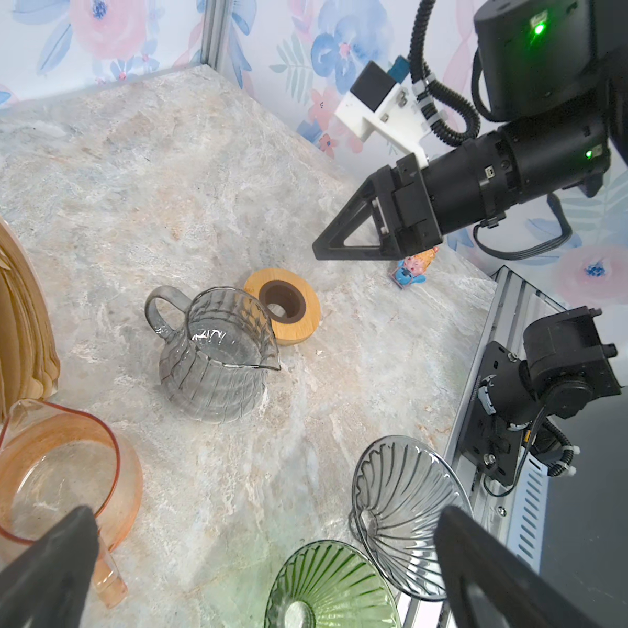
Based on the image, should the gripper go left or right to approach the orange carafe seen at (54, 478)?
Answer:
Left.
Please determine whether the drippers seen at (402, 500) is within 100 millimeters of the gripper's fingertips in straight-line distance.
Answer:
No.
